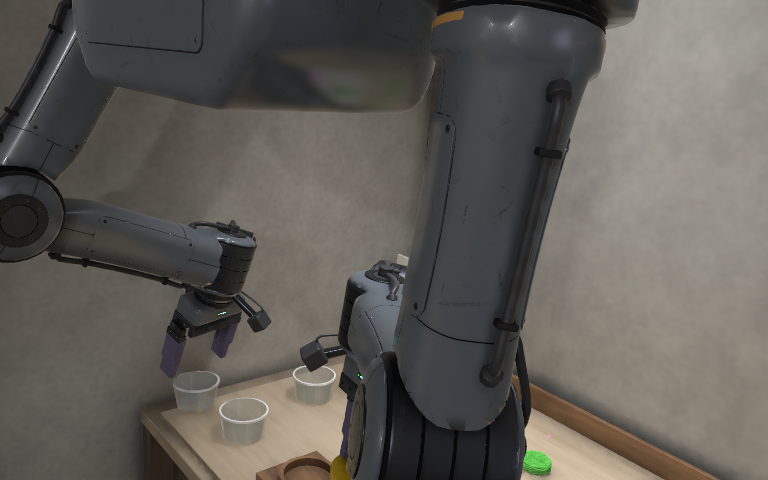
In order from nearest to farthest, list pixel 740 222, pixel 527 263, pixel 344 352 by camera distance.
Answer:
1. pixel 527 263
2. pixel 344 352
3. pixel 740 222

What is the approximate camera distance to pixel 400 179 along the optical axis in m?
1.32

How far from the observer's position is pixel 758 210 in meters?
0.87

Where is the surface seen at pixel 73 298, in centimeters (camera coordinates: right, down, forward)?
(-45.2, 8.5, 96.3)

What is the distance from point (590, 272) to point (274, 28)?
833 millimetres

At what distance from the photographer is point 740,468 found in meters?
0.93

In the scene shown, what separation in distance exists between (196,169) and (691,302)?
76.8 centimetres

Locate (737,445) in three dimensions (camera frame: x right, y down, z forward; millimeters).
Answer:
(494, 287, 924)

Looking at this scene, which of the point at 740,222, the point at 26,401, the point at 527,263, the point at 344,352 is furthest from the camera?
the point at 26,401

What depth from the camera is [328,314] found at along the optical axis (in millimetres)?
1285

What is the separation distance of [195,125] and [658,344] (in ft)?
2.56

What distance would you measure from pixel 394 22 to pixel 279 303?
851mm

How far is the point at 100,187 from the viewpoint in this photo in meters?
0.95

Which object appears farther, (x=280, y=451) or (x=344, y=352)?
(x=280, y=451)

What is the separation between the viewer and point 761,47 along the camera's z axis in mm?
850

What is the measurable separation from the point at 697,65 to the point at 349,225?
64.5cm

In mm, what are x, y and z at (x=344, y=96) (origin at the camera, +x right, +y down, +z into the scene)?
(-26, -96, 442)

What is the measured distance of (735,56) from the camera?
0.88m

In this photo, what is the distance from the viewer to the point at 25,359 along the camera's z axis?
0.94 metres

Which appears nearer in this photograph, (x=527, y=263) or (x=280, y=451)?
(x=527, y=263)

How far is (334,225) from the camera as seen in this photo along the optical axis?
1.24m

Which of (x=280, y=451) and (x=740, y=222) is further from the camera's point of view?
(x=280, y=451)

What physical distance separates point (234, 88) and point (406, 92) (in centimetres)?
13.2
